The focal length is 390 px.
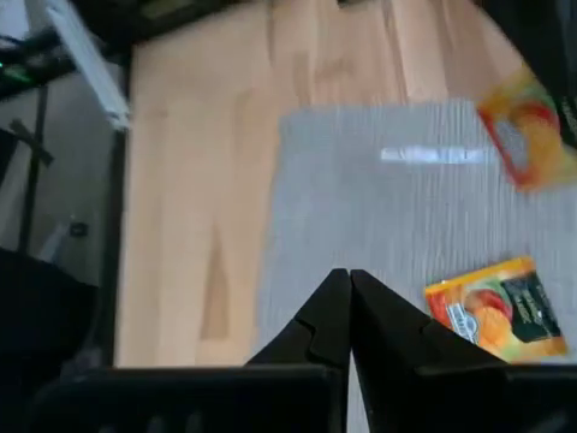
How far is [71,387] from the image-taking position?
1.41 inches

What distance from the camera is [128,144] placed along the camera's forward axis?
456 mm

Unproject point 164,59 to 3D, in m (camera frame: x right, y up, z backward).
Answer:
(-0.144, 0.183, -0.464)

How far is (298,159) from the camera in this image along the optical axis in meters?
0.355

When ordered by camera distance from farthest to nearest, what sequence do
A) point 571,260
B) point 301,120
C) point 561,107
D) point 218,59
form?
point 218,59
point 301,120
point 571,260
point 561,107

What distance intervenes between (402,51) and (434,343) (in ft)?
1.077

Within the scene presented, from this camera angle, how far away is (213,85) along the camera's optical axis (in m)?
0.420

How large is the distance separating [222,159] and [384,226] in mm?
177

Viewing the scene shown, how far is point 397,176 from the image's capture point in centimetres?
31.2

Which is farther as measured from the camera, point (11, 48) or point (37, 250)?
point (37, 250)

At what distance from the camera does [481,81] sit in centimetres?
29.9

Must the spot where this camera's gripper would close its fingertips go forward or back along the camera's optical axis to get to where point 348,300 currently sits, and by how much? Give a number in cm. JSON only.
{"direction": "back", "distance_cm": 2.5}

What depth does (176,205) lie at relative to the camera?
40.5 centimetres

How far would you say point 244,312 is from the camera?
344mm

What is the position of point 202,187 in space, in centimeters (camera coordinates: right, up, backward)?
(-8.5, 2.9, -39.5)

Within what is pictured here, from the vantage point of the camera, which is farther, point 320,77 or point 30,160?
point 30,160

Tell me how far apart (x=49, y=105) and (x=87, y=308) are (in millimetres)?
1955

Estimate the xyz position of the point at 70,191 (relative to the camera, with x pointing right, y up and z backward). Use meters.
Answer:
(-0.953, 0.108, -1.771)

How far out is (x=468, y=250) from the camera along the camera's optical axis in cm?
27.5

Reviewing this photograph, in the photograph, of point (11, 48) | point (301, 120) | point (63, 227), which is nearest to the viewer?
point (301, 120)

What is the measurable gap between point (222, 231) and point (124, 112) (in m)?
0.206

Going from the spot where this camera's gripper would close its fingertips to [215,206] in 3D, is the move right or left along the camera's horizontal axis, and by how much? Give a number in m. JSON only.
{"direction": "left", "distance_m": 0.088}

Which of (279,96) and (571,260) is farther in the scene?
(279,96)

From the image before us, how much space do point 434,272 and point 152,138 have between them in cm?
32.9

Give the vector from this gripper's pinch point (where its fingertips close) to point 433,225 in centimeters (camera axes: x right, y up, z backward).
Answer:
(9.2, 1.2, -18.2)

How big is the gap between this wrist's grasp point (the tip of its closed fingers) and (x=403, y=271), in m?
0.198

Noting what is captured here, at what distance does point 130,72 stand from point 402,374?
1.681ft
